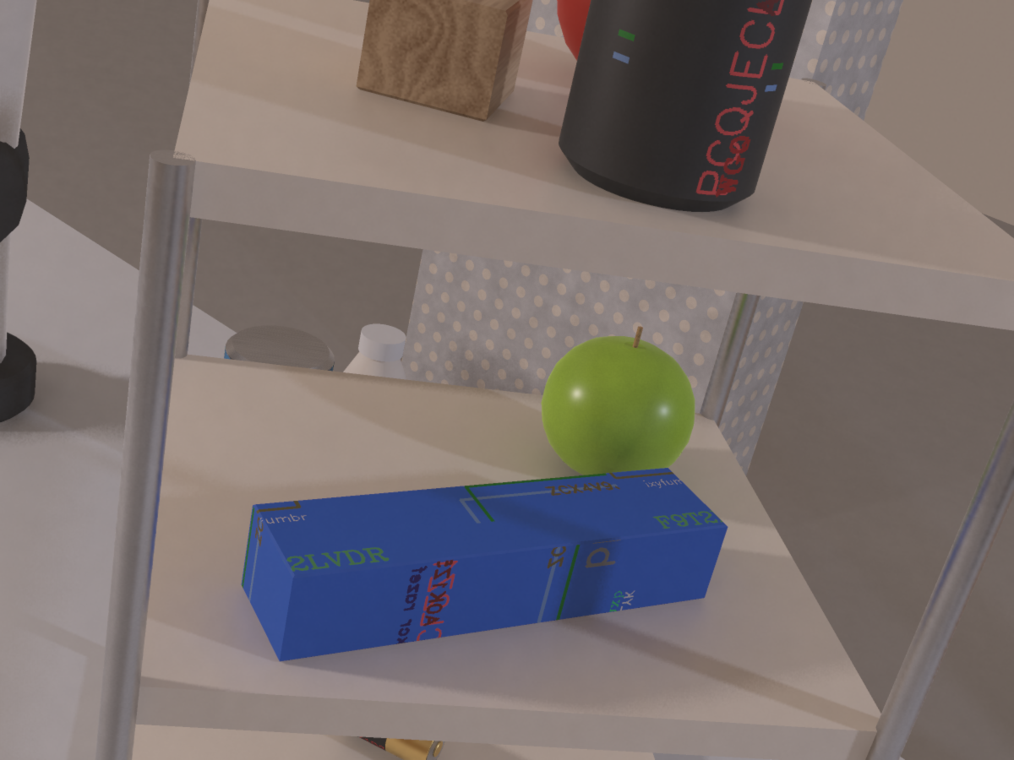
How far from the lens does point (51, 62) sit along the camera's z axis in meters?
4.306

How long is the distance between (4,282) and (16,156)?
0.097 m

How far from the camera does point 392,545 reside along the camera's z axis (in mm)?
490

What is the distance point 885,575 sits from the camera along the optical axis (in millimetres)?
2510

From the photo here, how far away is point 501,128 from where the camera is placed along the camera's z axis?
0.464 m

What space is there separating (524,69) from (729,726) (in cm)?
27.3

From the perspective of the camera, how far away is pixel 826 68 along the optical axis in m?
2.030

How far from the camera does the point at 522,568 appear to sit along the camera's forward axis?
0.510 metres

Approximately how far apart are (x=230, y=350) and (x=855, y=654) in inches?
64.59

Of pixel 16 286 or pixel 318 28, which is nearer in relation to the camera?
pixel 318 28

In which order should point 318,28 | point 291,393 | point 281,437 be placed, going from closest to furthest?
point 318,28 → point 281,437 → point 291,393

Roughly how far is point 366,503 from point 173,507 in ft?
0.302

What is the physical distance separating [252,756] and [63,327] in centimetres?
53.2

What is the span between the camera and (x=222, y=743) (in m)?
0.698

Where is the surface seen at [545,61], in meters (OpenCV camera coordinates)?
(0.016, -0.136, 0.572)

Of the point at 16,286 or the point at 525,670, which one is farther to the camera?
the point at 16,286

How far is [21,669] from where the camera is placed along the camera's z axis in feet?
2.430

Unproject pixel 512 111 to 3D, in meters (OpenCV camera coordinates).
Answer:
(0.002, -0.098, 0.488)

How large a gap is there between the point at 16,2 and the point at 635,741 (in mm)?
620

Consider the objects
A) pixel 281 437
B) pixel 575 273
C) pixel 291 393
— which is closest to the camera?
pixel 281 437

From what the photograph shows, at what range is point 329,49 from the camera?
1.684ft

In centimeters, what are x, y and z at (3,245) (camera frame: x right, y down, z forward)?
(-34.7, -9.3, 92.2)

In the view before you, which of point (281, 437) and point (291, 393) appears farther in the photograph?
point (291, 393)
